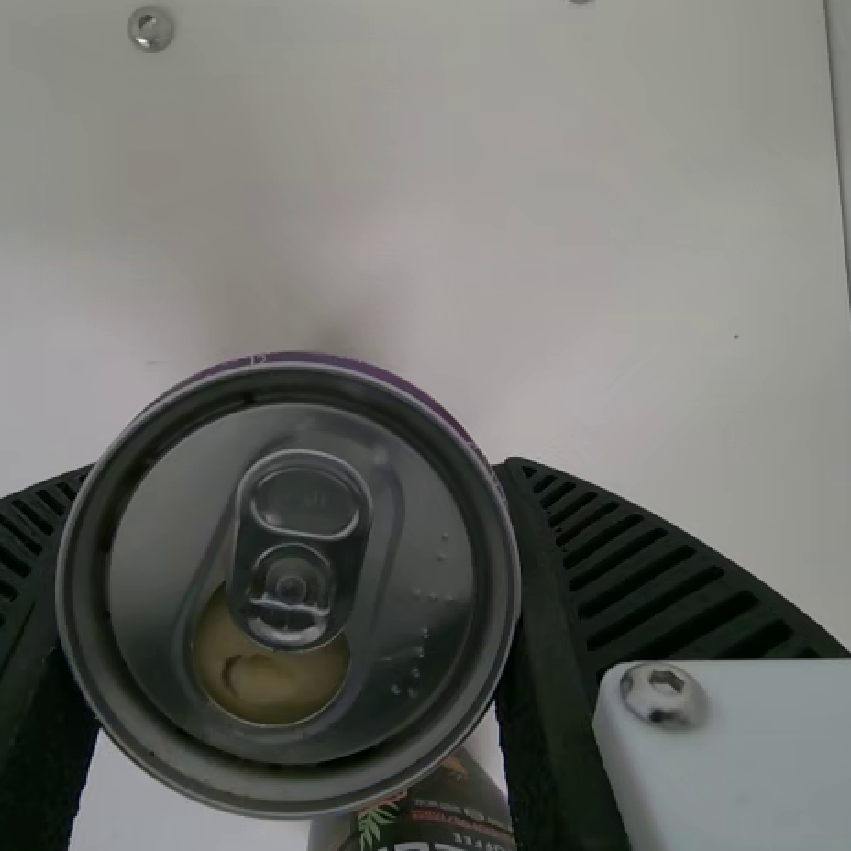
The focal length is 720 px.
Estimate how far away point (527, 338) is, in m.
0.239
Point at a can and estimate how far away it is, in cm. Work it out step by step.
Location: (290, 567)
Edges: (287, 353), (287, 817)
Size in pixels = 817 - 353 = 464 px
Real size: about 5.3 cm
Distance = focal length * real size / size in pixels = 720 * 5.3 / 464 = 8.2 cm
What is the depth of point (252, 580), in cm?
8.0
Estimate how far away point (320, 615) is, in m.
0.080
